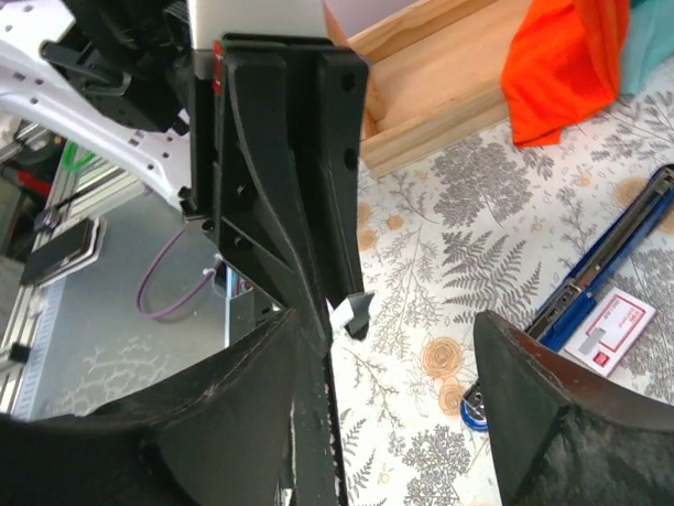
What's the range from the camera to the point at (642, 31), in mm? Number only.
444

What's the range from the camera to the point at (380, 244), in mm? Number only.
539

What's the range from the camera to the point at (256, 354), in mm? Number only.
103

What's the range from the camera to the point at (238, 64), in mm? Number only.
180

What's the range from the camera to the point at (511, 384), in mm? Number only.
100

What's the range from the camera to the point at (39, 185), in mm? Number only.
2521

